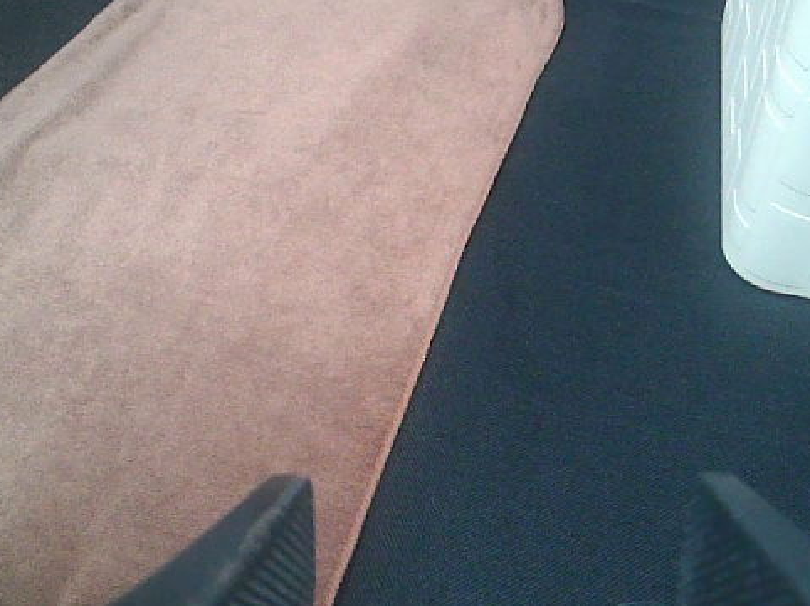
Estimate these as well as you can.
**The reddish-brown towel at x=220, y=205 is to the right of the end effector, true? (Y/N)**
N.

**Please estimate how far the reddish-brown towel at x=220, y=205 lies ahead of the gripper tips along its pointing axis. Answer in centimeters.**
39.9

